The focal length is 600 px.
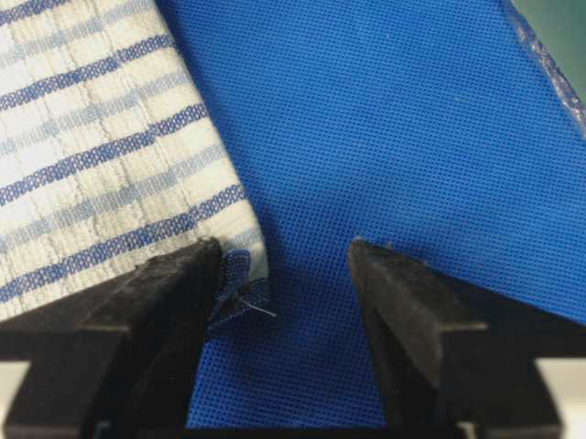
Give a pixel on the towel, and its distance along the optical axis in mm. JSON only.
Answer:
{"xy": [100, 137], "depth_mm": 164}

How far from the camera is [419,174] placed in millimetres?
171

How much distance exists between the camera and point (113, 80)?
170mm

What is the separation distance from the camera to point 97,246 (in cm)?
15.7

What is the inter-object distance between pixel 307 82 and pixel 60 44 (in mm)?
72

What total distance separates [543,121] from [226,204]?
9.8 centimetres

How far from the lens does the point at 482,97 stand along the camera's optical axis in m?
0.177

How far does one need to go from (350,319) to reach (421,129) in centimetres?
6.0

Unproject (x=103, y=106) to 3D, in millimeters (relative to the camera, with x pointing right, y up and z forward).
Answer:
(-52, 35, 167)

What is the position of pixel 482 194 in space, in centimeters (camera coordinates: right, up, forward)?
(5.5, 1.1, 17.0)

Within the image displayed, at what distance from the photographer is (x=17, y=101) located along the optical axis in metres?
0.166

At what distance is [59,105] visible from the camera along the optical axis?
167 millimetres

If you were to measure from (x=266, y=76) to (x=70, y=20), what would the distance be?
2.34 inches

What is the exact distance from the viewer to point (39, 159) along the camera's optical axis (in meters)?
0.162

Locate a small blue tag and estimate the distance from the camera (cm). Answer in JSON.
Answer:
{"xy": [237, 287], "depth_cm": 15.7}

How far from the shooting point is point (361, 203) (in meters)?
0.169
